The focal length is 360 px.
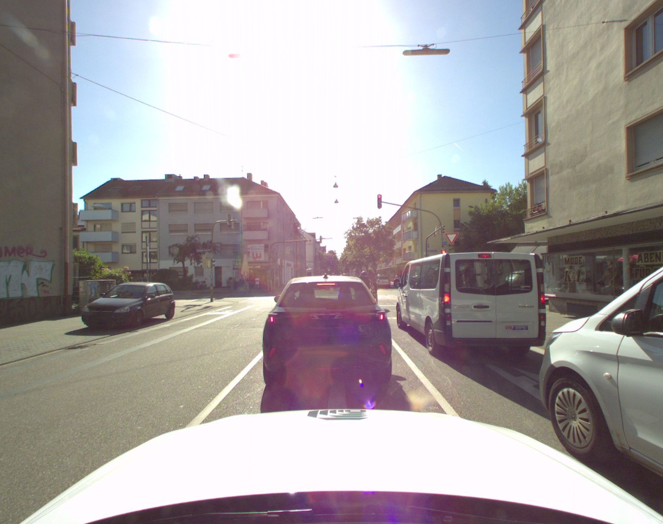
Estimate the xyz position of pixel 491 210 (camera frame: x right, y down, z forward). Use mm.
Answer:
(17500, -5497, 39379)

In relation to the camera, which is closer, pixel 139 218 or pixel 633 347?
pixel 633 347

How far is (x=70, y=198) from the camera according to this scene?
49.0 feet

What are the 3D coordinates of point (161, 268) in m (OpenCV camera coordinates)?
(-22.50, 0.88, 47.44)

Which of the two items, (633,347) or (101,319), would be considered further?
(101,319)

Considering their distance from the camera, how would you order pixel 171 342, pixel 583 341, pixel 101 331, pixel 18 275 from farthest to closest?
pixel 18 275 > pixel 101 331 > pixel 171 342 > pixel 583 341

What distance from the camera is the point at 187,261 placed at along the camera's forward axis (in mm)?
47327

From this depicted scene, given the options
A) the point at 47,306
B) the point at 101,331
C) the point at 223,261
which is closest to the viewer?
the point at 101,331

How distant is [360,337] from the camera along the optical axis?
181 inches

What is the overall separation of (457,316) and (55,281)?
1504 cm

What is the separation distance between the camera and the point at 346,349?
14.8 feet

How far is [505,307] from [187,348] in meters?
6.54

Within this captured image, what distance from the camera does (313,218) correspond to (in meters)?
47.3

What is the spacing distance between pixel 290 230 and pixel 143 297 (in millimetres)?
47367

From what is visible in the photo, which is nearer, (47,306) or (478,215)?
(47,306)

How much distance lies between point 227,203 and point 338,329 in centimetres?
4627

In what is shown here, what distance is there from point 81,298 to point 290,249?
44367 mm

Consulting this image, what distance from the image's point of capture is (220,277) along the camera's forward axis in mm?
50803

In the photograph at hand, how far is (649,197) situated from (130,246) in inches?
2054

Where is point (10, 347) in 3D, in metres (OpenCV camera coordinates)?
(-7.49, 1.97, 8.35)

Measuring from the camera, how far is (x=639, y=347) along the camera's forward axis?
2.40 meters

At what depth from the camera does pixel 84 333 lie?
1053 cm

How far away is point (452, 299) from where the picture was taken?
629 cm
